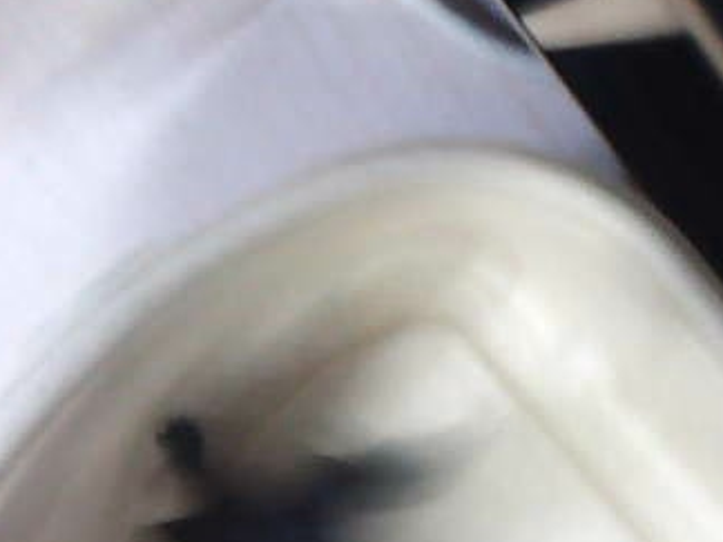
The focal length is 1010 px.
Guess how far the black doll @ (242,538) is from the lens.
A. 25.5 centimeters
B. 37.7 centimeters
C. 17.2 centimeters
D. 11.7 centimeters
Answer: C. 17.2 centimeters
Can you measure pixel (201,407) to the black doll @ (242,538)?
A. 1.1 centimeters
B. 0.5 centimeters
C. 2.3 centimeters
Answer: C. 2.3 centimeters
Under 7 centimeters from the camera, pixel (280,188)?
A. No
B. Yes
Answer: A. No
